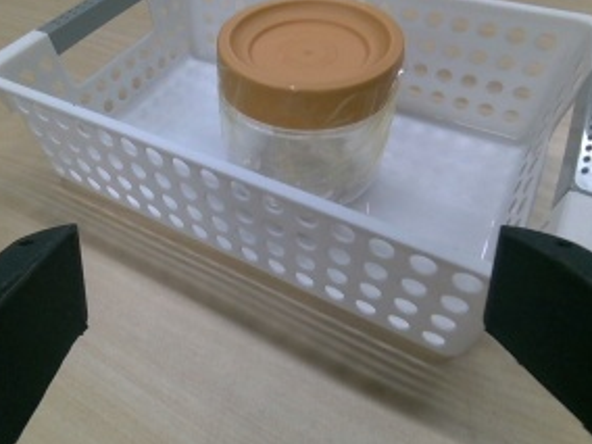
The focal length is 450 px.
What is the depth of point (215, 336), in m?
0.202
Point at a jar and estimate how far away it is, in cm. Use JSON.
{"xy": [309, 99], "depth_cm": 17.1}
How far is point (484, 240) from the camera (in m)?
0.227
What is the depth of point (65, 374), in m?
0.195
